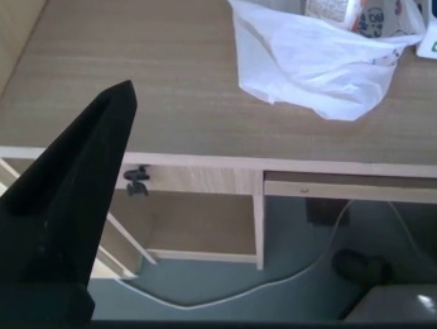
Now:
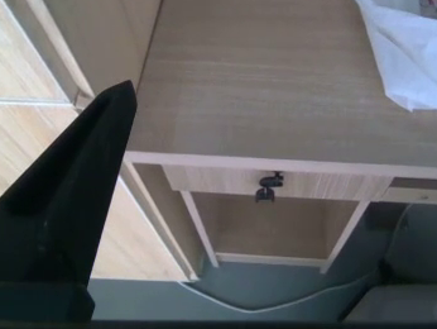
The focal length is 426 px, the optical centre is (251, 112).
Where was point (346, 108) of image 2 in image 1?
[209, 101]
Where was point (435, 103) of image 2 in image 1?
[283, 95]
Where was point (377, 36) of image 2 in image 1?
[240, 29]
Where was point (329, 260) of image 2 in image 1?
[258, 255]
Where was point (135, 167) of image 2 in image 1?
[7, 162]
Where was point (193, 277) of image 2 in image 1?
[129, 274]
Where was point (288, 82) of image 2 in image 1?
[156, 76]
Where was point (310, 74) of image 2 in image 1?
[179, 67]
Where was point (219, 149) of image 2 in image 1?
hidden
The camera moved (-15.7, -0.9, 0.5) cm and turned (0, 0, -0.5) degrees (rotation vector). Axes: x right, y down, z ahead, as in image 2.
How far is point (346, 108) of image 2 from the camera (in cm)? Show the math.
Match in image 1: (209, 101)
Lens distortion: small
Without the rotation = (209, 101) rotated by (0, 0, 0.5) degrees = (209, 101)
Shift in x = 209 - 346 = -137 px
Pixels from centre = 209 - 251 = -42 px
Depth = (focal length * move right - pixels from centre * move ahead) / shift = (426 * (-15.7) - (-42) * 0.5) / (-137) = (-6688.2 - (-21)) / (-137) = -6667.2 / (-137) = 48.7 cm
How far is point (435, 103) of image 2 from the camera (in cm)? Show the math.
Match in image 1: (283, 95)
Lens distortion: small
Without the rotation = (283, 95) rotated by (0, 0, 0.5) degrees = (283, 95)
Shift in x = 283 - 435 = -152 px
Pixels from centre = 283 - 251 = 32 px
Depth = (focal length * move right - pixels from centre * move ahead) / shift = (426 * (-15.7) - 32 * 0.5) / (-152) = (-6688.2 - 16) / (-152) = -6704.2 / (-152) = 44.1 cm
